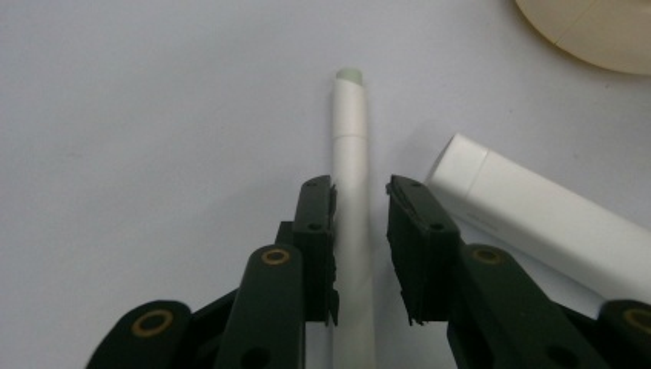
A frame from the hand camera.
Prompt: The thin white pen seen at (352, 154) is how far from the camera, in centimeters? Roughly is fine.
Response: About 10 centimeters.

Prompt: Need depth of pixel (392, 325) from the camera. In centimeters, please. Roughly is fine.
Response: Somewhere near 11 centimeters.

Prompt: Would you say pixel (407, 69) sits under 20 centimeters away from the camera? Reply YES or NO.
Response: YES

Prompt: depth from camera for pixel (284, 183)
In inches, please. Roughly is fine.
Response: Its depth is about 5 inches.

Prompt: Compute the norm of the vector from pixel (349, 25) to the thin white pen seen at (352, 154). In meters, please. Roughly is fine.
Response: 0.07 meters

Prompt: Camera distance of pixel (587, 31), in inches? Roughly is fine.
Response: Roughly 5 inches from the viewpoint.

